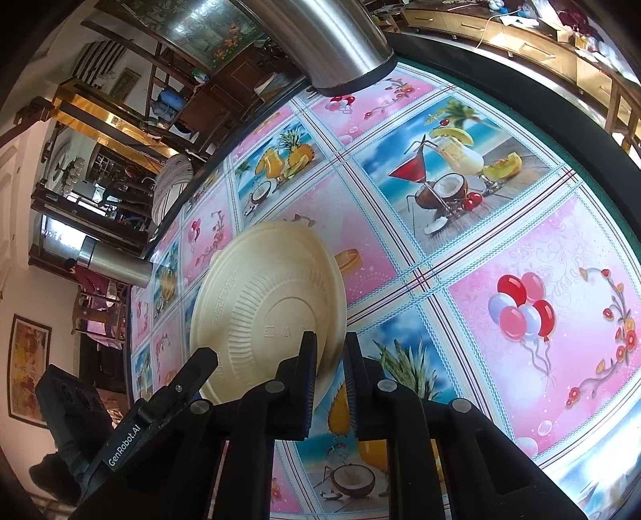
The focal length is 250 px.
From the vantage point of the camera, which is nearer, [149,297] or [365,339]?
[365,339]

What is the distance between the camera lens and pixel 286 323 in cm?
17.4

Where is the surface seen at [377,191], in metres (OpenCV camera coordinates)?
(0.040, -0.067, 0.186)

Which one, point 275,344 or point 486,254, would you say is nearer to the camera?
point 486,254

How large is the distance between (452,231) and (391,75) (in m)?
0.234

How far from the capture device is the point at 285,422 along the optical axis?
6.5 centimetres

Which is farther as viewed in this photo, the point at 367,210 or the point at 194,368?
the point at 367,210

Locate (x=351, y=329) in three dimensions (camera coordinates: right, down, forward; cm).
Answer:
(1.7, 3.7, 16.2)

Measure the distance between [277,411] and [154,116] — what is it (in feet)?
11.387

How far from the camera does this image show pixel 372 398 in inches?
2.86

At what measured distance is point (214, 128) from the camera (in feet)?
4.945

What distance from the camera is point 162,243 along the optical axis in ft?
1.442

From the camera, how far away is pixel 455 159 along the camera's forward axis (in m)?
0.155

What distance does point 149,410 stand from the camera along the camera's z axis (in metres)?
0.096

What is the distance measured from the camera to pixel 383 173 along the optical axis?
0.616 ft

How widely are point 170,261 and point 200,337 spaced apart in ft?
0.932

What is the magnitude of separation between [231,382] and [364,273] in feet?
0.428

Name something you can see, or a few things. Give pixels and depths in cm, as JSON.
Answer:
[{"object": "plate", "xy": [257, 304], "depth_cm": 18.6}]
